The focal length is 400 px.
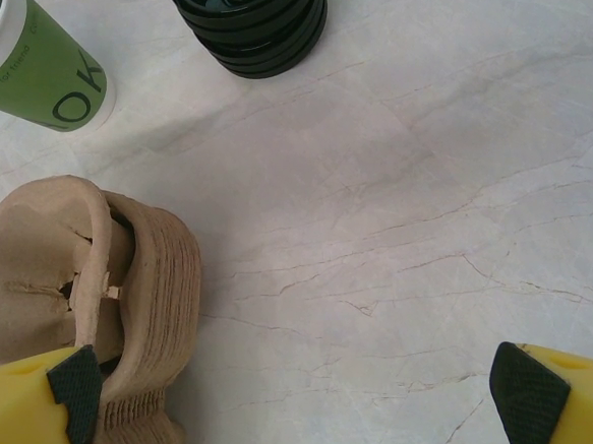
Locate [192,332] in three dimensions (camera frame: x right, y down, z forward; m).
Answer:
(-0.057, 0.061, 0.218)

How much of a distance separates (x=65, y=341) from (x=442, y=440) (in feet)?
0.70

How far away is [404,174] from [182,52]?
20.4 centimetres

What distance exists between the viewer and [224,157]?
28.8 cm

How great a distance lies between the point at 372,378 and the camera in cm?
23.3

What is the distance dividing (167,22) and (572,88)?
0.985 ft

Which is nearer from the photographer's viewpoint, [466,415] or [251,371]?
[466,415]

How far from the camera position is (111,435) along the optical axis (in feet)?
0.59

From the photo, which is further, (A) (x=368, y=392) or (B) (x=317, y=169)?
(B) (x=317, y=169)

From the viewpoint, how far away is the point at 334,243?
255 millimetres

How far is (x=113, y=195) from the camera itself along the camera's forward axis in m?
0.20

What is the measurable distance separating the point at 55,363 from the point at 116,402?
0.408 feet

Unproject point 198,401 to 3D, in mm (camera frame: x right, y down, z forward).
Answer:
(-63, 116, 257)

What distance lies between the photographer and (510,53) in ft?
0.82

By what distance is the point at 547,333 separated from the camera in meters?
0.21

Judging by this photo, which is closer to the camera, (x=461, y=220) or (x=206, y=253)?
(x=461, y=220)

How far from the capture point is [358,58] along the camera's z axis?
276 mm
